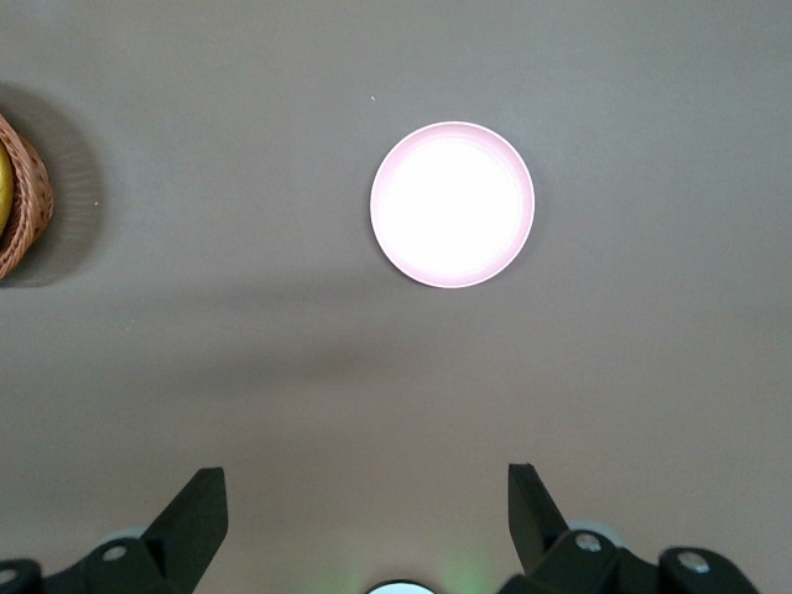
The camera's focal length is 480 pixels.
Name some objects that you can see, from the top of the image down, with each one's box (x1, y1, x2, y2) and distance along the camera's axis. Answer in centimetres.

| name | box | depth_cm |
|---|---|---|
| brown wicker basket | [0, 114, 54, 278] | 54.5 |
| pink plate | [370, 121, 535, 288] | 59.3 |

